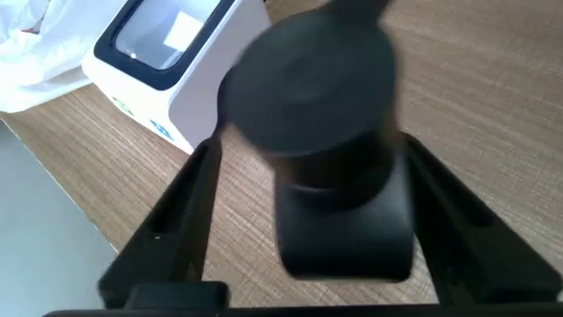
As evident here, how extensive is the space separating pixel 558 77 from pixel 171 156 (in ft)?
0.919

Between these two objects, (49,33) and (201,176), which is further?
(49,33)

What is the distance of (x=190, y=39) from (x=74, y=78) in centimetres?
13.8

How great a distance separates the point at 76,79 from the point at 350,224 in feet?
0.910

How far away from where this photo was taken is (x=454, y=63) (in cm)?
21.3

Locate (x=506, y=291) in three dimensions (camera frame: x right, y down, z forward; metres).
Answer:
(0.048, 0.029, 0.061)

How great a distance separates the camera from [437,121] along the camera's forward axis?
0.646 feet

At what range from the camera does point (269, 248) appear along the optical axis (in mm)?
184

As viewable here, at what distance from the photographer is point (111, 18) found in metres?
0.212

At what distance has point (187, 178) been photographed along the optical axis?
9.8 cm

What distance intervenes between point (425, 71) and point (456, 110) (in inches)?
1.53

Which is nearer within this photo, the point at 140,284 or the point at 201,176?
the point at 140,284

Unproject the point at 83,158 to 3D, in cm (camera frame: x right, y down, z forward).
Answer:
(-17.2, 0.2, 24.5)

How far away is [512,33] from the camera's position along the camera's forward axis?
21.3 centimetres

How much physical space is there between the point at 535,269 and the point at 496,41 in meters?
0.213

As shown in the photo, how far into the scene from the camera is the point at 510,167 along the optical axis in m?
0.175

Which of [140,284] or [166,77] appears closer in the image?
[140,284]

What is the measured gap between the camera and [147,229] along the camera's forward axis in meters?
0.079

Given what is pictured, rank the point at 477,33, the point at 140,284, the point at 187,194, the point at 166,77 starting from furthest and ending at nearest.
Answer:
1. the point at 477,33
2. the point at 166,77
3. the point at 187,194
4. the point at 140,284

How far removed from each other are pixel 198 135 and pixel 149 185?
0.065m

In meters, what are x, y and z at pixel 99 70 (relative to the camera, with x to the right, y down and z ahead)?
(-0.125, -0.060, 0.195)

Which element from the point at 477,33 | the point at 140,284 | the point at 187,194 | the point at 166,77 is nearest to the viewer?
the point at 140,284

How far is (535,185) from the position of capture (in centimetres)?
16.8
